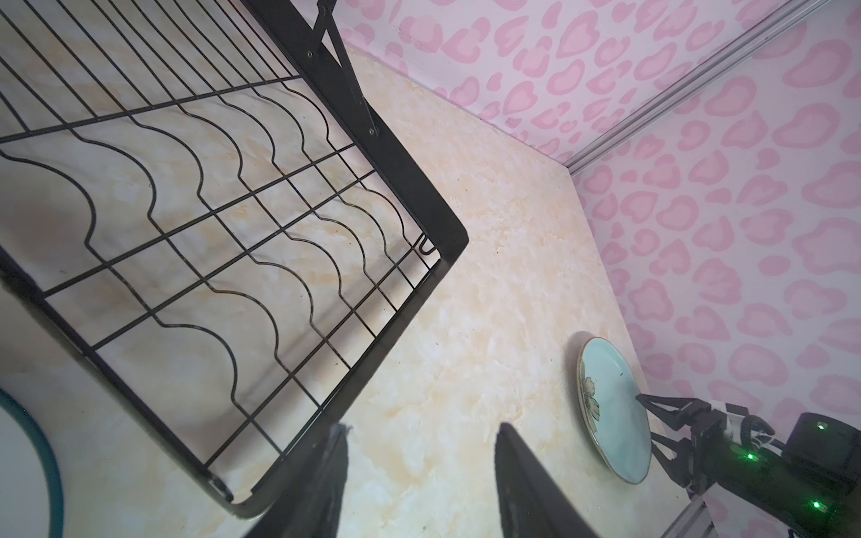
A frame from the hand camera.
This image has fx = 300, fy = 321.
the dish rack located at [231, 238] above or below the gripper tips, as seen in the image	above
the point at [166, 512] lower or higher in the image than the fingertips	lower
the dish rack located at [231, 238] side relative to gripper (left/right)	left
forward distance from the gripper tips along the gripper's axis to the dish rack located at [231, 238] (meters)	0.17
